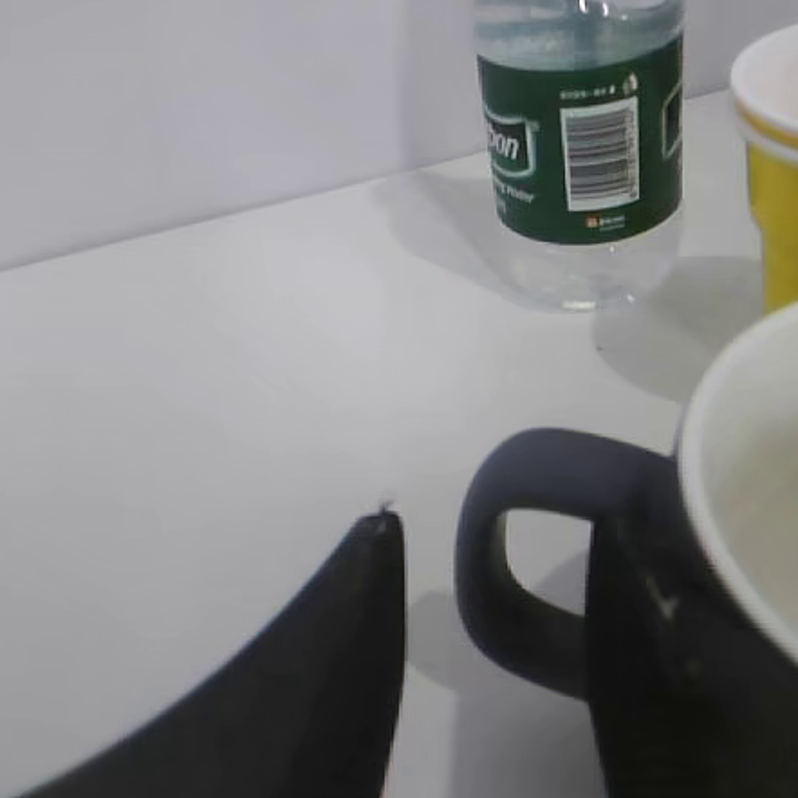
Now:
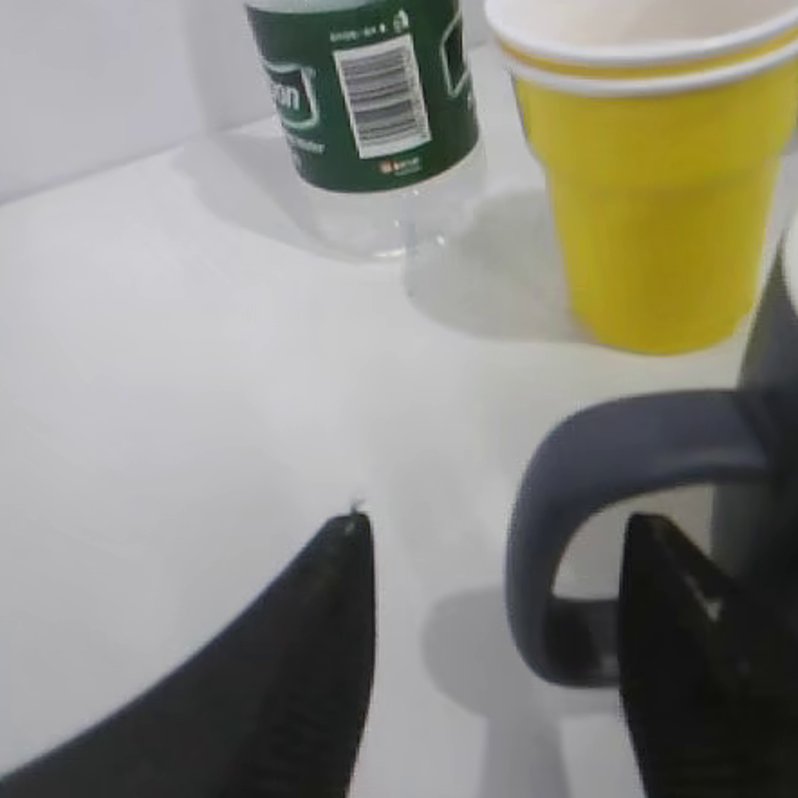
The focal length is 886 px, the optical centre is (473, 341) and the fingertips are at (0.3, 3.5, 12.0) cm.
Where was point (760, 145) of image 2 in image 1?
out of view
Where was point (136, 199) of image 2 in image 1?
[336, 227]
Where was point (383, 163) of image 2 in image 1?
[589, 217]
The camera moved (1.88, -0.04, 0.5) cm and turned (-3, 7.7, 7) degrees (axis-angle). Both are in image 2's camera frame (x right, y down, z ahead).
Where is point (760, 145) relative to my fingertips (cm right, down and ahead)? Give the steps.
In image 1: out of view, so can't triangulate
Estimated depth ~ 18.4 cm
Right of the camera = (x - centre x) * depth / focal length = (760 - 473) * 18.4 / 886 = 6.0 cm
Down from the camera = (y - centre y) * depth / focal length = (145 - 341) * 18.4 / 886 = -4.1 cm
From the fingertips = (right, down, depth) - fingertips = (6.0, -4.1, 18.4) - (0.3, 3.5, 12.0) = (5.7, -7.6, 6.4) cm
Between the fingers? no
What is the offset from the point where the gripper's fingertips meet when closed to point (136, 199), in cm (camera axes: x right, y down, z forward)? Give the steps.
In image 1: (336, 227)
Lens distortion: small
Without the rotation = (336, 227) rotated by (3, -7.7, -7) degrees = (193, 201)
Parallax in x = 193 - 136 = 57 px
Pixels from centre = 193 - 473 = -280 px
Depth = (focal length * move right - pixels from centre * move ahead) / parallax = (886 * 1.88 - (-280) * 0.5) / 57 = (1665.68 - (-140)) / 57 = 1805.68 / 57 = 31.7 cm
Right of the camera = (x - centre x) * depth / focal length = (136 - 473) * 31.7 / 886 = -12.1 cm
Down from the camera = (y - centre y) * depth / focal length = (199 - 341) * 31.7 / 886 = -5.1 cm
From the fingertips = (right, down, depth) - fingertips = (-12.1, -5.1, 31.7) - (0.3, 3.5, 12.0) = (-12.4, -8.6, 19.7) cm
Between the fingers? no
